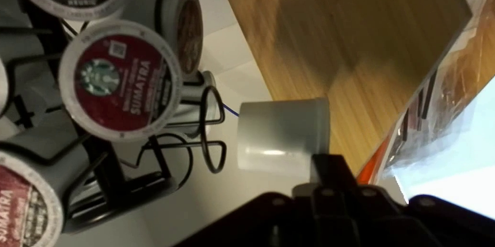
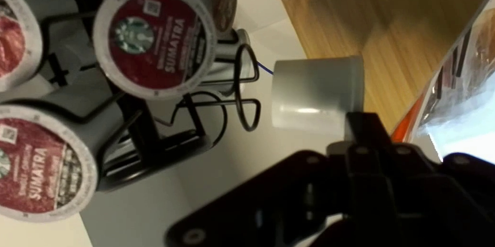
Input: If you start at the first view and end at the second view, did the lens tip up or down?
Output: Down
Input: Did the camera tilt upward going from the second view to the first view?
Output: Yes
